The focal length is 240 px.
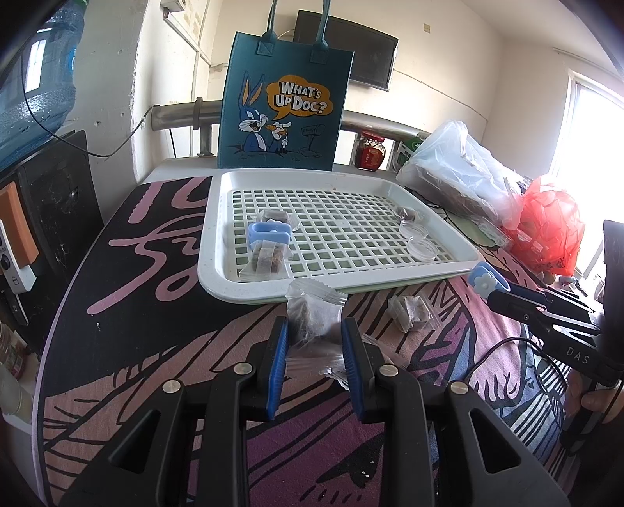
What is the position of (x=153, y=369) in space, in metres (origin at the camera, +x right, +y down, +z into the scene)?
(-0.108, 0.072, 0.123)

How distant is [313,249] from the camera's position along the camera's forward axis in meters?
0.243

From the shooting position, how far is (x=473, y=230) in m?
0.401

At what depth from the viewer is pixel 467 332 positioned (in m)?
0.197

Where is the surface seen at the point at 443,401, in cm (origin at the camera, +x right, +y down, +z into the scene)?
(4.3, 4.6, 6.1)

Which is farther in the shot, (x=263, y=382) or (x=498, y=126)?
(x=498, y=126)

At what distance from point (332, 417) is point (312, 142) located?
498 millimetres

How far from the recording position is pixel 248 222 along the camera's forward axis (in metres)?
0.262

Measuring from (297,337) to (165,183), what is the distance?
14.22 inches

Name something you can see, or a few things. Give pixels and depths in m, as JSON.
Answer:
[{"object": "white grid tray", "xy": [218, 281], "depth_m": 0.153}, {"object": "brown block", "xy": [312, 316], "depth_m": 0.119}]

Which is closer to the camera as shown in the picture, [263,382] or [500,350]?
[263,382]

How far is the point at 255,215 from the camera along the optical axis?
279 millimetres

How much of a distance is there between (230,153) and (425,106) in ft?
6.287

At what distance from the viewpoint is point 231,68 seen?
0.320 metres

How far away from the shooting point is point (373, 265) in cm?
23.7

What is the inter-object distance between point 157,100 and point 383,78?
1561mm

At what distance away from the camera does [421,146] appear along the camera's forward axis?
0.494 metres

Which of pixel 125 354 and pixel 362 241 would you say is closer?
pixel 125 354
